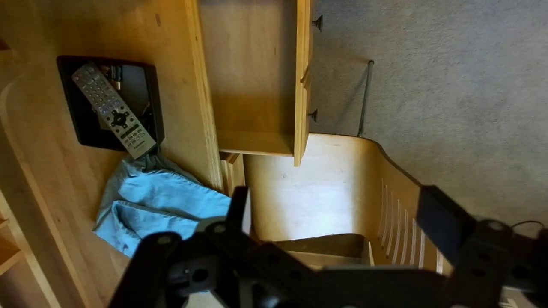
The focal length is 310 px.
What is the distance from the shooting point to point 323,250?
5.621ft

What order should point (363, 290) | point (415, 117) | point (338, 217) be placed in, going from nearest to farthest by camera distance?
point (363, 290) → point (338, 217) → point (415, 117)

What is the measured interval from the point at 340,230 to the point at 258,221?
29.8 centimetres

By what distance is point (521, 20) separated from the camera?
1085mm

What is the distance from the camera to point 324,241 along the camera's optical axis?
1685 millimetres

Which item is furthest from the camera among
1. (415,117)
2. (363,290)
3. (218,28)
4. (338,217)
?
(415,117)

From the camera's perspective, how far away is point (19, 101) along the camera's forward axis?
0.652 m

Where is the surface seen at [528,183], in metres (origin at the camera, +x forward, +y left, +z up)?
(1.355, -1.086, -0.117)

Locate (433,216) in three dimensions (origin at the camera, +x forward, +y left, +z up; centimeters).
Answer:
(14.3, -7.2, -2.7)

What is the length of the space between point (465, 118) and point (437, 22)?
403mm

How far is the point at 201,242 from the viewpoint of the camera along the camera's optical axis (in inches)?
4.46

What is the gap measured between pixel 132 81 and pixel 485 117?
1298mm

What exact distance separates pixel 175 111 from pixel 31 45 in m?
0.288

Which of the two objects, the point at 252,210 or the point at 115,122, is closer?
the point at 115,122

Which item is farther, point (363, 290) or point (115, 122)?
point (115, 122)

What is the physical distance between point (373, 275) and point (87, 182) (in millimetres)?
785

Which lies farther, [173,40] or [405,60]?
[405,60]

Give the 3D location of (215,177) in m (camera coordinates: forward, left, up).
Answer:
(0.668, 0.129, -0.045)

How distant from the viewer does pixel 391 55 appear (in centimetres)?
121.7

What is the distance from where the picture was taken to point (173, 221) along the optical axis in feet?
2.227

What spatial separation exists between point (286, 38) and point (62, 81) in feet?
1.400

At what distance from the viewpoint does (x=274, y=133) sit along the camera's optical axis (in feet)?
2.490

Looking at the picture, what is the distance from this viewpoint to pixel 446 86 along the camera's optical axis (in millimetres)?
1231
